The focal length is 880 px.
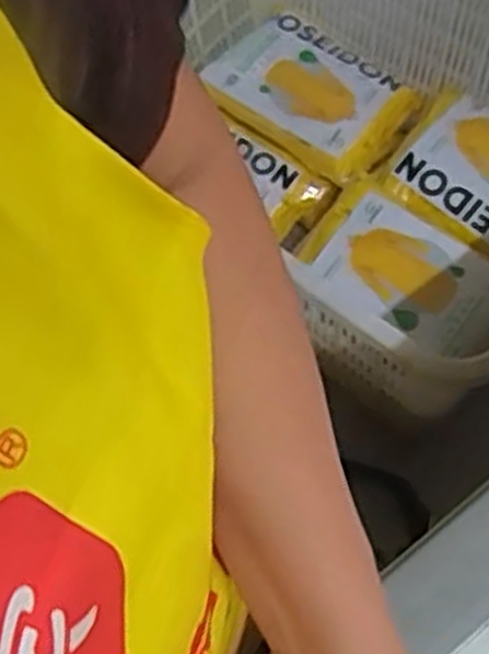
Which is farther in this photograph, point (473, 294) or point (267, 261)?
point (473, 294)

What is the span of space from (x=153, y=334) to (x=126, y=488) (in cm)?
4.2

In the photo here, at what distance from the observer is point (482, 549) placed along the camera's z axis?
0.435 m

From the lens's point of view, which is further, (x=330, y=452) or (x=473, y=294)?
(x=473, y=294)

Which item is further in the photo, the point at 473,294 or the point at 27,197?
the point at 473,294

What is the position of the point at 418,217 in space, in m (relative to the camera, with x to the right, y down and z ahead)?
(0.247, -0.154, 1.248)

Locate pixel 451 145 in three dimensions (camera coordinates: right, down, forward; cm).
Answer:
(30.1, -26.3, 128.5)

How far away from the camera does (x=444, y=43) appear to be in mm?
1358

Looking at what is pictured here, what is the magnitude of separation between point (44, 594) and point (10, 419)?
46 millimetres

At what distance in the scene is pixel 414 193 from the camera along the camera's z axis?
4.197 ft

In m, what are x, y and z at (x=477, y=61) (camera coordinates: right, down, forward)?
(0.354, -0.401, 1.350)

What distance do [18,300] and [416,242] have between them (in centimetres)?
107.2

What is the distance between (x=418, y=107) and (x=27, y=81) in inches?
52.40

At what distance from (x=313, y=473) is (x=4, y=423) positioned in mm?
158

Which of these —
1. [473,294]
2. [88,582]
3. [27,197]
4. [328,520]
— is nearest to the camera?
[27,197]

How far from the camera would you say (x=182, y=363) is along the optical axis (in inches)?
10.01

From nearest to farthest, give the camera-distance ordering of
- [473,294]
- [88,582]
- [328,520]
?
1. [88,582]
2. [328,520]
3. [473,294]

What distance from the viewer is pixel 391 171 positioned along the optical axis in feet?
4.303

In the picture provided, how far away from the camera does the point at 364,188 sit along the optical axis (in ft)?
4.168

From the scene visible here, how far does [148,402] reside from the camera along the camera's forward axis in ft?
0.783

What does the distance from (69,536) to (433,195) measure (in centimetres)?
114.5

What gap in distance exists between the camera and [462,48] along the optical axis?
4.425 ft

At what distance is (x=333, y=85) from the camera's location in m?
1.423
